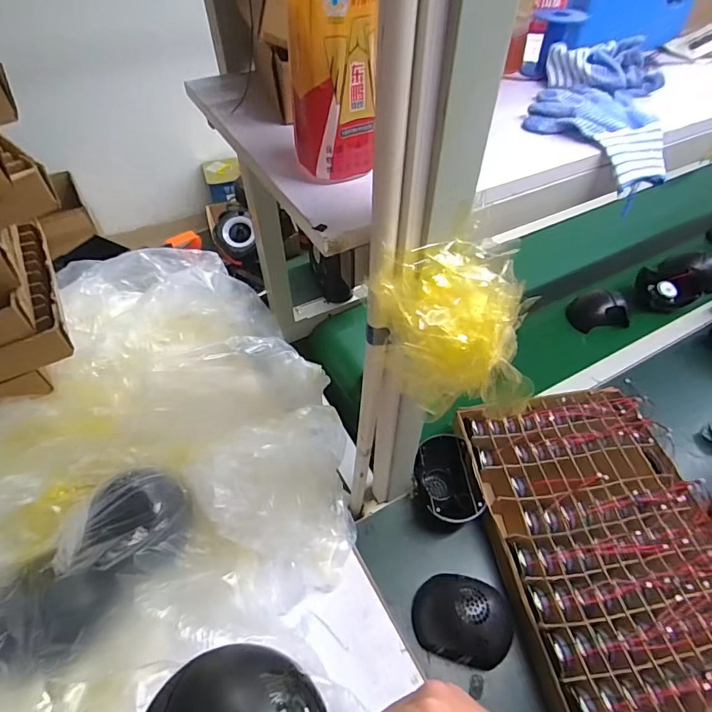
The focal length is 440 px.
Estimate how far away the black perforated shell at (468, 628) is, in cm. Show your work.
Opposite edges: (411, 622), (511, 622)
Actual span ≈ 13.5 cm
Span in pixels = 511 - 411 = 100 px
Depth = focal length * actual span / span in pixels = 440 * 13.5 / 100 = 59.4 cm
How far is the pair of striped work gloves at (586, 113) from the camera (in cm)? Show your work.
Opposite edges: (623, 39), (623, 197)
Actual span ≈ 17.1 cm
Span in pixels = 197 - 39 = 158 px
Depth = focal length * actual span / span in pixels = 440 * 17.1 / 158 = 47.6 cm
